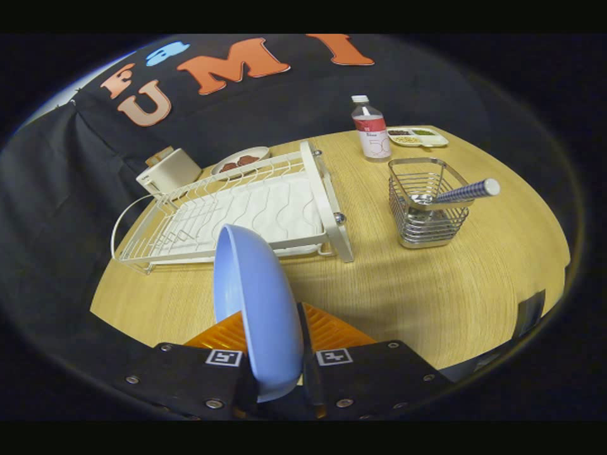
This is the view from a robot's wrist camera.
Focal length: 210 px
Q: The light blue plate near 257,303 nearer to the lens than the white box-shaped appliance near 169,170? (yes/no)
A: Yes.
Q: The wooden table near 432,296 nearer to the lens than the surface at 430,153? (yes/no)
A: Yes.
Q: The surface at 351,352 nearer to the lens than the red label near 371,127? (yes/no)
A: Yes.
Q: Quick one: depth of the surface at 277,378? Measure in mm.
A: 68
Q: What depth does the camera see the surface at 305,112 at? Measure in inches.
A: 22.1
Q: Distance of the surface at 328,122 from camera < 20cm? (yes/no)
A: No.
